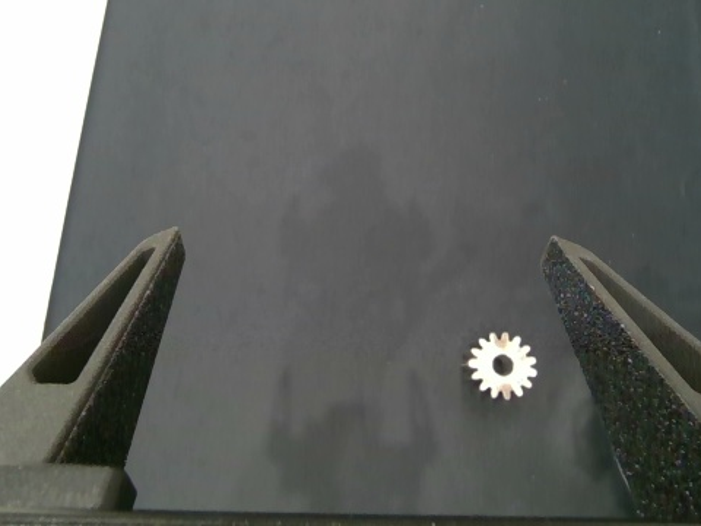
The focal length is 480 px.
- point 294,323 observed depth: 16 in
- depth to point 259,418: 15 in
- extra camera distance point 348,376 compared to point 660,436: 12 in
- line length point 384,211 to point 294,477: 9 in
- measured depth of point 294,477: 15 in
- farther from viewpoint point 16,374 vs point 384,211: point 384,211
